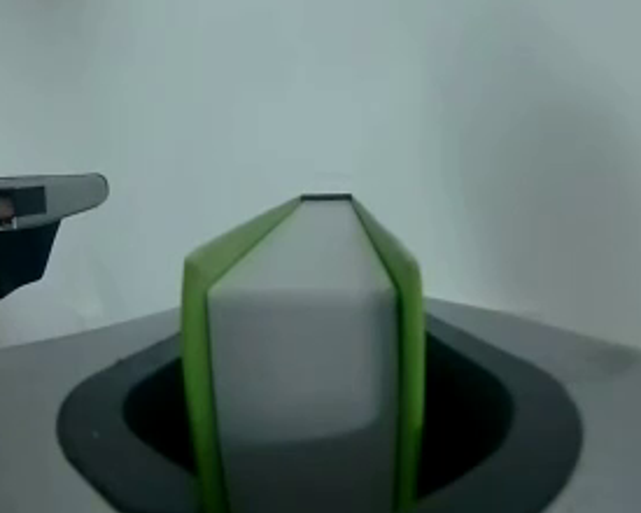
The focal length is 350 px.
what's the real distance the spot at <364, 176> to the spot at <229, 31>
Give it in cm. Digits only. 47.8
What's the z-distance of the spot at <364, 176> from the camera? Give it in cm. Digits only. 58.7
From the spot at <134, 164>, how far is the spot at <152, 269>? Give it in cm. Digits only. 37.3
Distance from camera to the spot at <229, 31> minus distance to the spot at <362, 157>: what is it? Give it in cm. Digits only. 9.8
